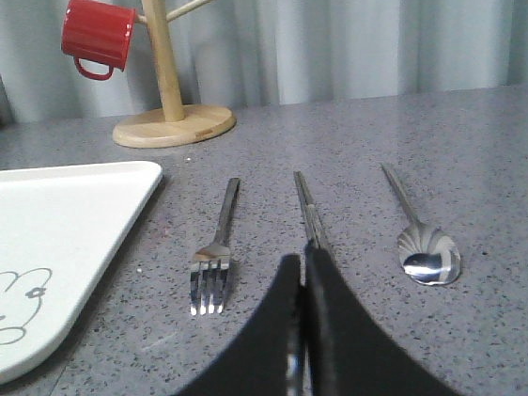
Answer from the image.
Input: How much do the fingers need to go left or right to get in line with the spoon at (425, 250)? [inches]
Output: 3.1 right
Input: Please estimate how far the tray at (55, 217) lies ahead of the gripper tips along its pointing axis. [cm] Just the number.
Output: 24.2
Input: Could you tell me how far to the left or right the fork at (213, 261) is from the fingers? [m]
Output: 0.057 left
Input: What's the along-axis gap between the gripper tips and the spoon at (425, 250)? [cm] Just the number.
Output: 16.4
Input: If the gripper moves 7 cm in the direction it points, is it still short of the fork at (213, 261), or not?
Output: Yes.
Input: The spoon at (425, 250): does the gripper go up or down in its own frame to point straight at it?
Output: down
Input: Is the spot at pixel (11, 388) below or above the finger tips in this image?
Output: Below.
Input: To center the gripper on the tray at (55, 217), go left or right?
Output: left
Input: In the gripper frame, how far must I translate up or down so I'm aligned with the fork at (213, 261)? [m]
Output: 0.091 down
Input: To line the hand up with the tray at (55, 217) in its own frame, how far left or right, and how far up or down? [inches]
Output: 8.0 left and 4.2 down
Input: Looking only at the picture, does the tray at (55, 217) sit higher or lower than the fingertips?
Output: Higher.
